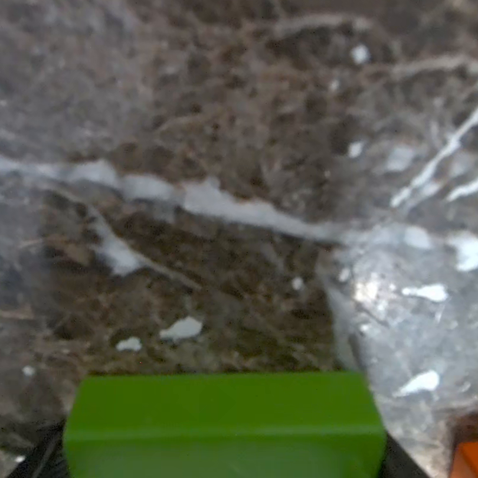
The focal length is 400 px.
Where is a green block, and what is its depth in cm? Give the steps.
Position in the image: (196, 454)
Edges: (67, 458), (383, 452)
Size in pixels = sqrt((383 - 67)**2 + (458 - 452)**2) = 316 px
True size ~ 5.9 cm
Distance from the camera = focal length * true size / size in pixels = 400 * 5.9 / 316 = 7.5 cm
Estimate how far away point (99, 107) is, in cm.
6.3
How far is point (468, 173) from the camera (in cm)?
6.8
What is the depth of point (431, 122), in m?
0.065
